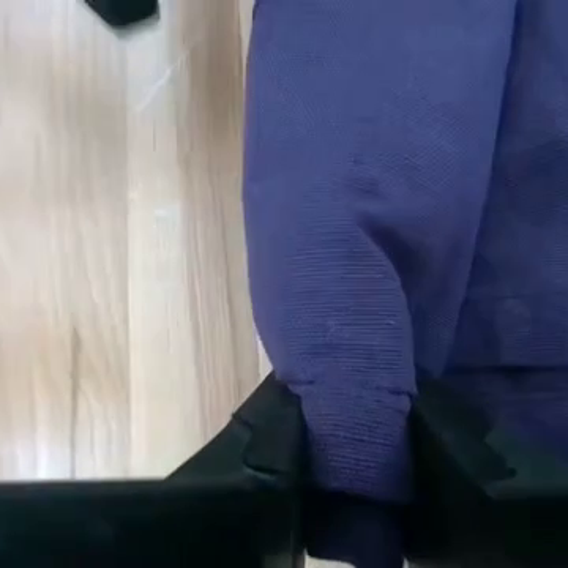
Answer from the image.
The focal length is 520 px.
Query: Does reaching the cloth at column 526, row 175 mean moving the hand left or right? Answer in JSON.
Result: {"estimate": "right"}
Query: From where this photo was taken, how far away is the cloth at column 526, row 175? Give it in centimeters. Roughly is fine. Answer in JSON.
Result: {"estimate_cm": 10}
